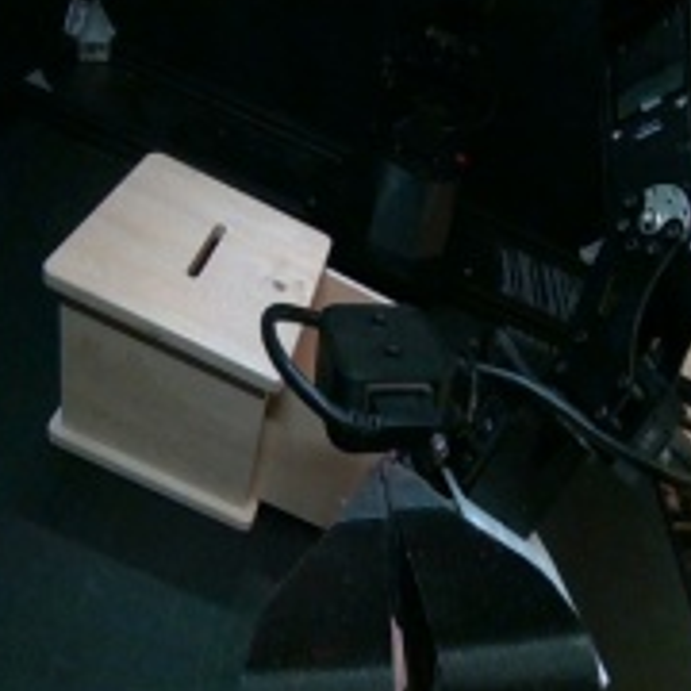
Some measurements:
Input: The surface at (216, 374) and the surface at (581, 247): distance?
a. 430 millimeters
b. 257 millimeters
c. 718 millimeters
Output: c
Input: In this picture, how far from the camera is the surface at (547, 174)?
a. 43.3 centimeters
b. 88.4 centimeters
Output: b
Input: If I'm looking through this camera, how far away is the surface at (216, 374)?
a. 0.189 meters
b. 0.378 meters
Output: b
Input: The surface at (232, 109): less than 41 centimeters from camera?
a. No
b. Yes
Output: a
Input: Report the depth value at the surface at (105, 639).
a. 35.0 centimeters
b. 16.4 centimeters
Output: a
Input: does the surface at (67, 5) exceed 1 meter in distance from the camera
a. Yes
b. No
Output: b
